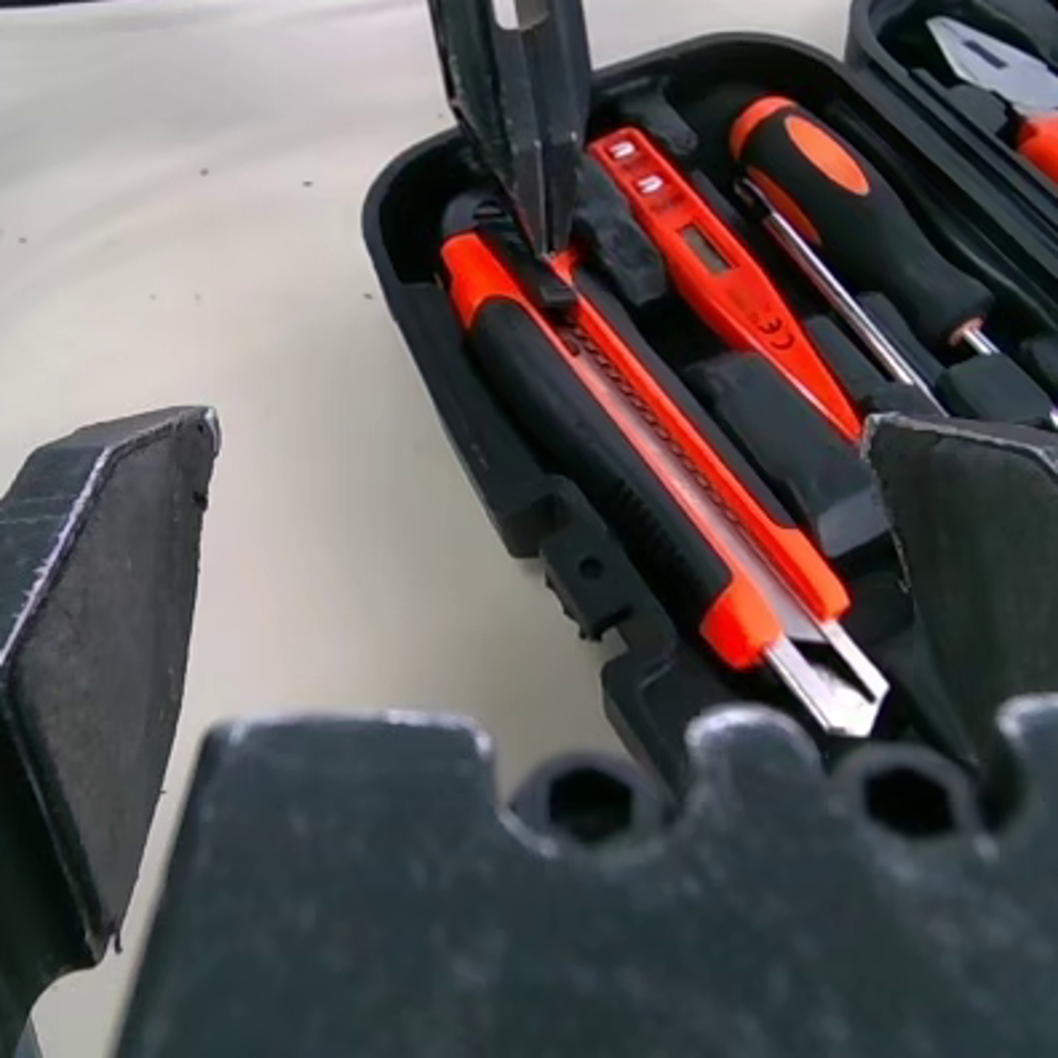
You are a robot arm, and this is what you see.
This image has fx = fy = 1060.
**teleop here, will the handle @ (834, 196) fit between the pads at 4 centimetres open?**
yes

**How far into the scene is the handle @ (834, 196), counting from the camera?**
Seen from the camera, the handle @ (834, 196) lies at a depth of 26.0 centimetres.

